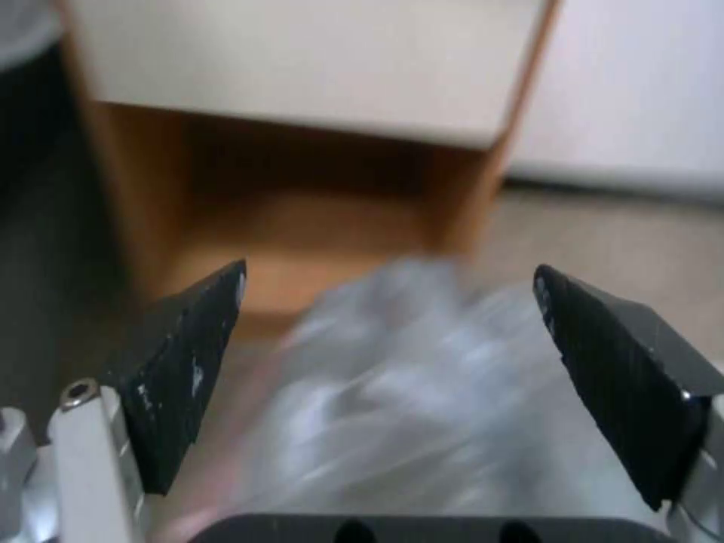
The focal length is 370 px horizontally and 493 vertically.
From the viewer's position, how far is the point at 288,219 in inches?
21.88

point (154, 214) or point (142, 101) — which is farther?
point (154, 214)

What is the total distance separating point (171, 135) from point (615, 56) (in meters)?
0.746

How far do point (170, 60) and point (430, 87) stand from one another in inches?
8.42

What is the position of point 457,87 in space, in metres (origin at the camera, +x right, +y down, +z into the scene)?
(0.084, -0.122, 0.329)

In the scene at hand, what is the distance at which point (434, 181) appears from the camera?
582 millimetres

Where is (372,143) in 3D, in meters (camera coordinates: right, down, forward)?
(0.017, -0.172, 0.675)

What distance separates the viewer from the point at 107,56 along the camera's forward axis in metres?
0.285

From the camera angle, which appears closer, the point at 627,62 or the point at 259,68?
the point at 259,68

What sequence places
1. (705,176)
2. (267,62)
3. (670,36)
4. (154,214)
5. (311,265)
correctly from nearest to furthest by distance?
(267,62)
(154,214)
(311,265)
(670,36)
(705,176)

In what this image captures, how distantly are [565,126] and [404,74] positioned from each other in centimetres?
57.0

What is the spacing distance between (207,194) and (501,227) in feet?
1.747

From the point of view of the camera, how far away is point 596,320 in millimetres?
94

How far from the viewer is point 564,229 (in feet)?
2.400

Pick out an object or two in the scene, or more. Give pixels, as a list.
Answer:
- blurred bag [392,400]

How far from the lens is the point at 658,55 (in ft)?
2.187

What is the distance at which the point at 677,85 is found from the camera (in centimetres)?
70.3

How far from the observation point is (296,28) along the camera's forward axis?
0.930 feet
